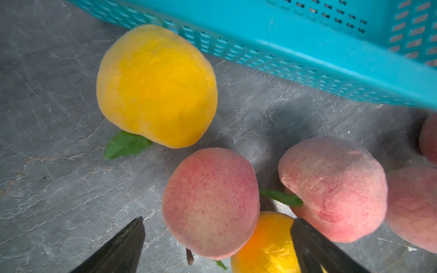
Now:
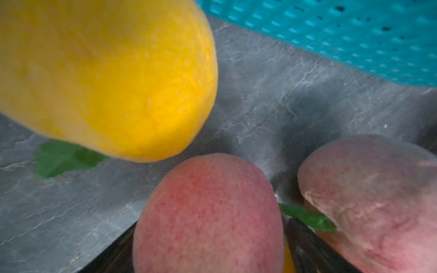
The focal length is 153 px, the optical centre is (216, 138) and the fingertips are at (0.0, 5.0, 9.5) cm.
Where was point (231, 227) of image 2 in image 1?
[223, 183]
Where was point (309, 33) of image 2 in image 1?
[284, 67]
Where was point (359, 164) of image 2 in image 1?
[312, 154]
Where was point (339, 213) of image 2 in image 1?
[301, 188]
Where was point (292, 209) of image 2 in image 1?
[274, 193]
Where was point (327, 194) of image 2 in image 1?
[293, 176]
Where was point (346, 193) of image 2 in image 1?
[303, 173]
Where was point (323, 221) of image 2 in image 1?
[294, 199]
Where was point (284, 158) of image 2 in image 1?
[268, 156]
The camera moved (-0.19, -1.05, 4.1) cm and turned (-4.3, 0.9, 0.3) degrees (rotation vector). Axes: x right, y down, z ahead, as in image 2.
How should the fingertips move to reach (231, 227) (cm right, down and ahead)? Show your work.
Match in image 1: (223, 183)
Lens distortion: small
Without the rotation = (223, 183) rotated by (4.3, -0.9, -0.3) degrees = (221, 171)
Shift in y = 171 - 227 = -56 px
Pixels from centre = 171 - 138 = 33 px
Depth = (focal length * move down - pixels from centre * move ahead) / shift = (153 * (-1.05) - 33 * 4.1) / (-56) = (-160.65 - 135.3) / (-56) = -295.95 / (-56) = 5.3 cm
Right of the camera: about 0.5 cm
Down from the camera: about 2.9 cm
From the fingertips = (right, down, depth) - fingertips = (0.5, 2.9, 5.3) - (0.0, 5.0, 9.5) = (0.5, -2.1, -4.2) cm
Between the fingers? no
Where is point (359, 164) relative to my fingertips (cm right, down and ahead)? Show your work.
Match in image 1: (312, 154)
Lens distortion: small
Without the rotation = (312, 154) rotated by (4.3, -0.9, -0.3) degrees = (308, 142)
Shift in x = 308 - 359 = -51 px
Pixels from centre = 308 - 216 = 92 px
Depth = (focal length * move right - pixels from centre * move ahead) / shift = (153 * (-0.19) - 92 * 4.1) / (-51) = (-29.07 - 377.2) / (-51) = -406.27 / (-51) = 8.0 cm
Right of the camera = (x - centre x) * depth / focal length = (359 - 216) * 8.0 / 153 = 7.5 cm
Down from the camera = (y - centre y) * depth / focal length = (164 - 138) * 8.0 / 153 = 1.4 cm
From the fingertips = (right, down, depth) - fingertips = (7.5, 1.4, 8.0) - (0.0, 5.0, 9.5) = (7.5, -3.6, -1.5) cm
Between the fingers? no
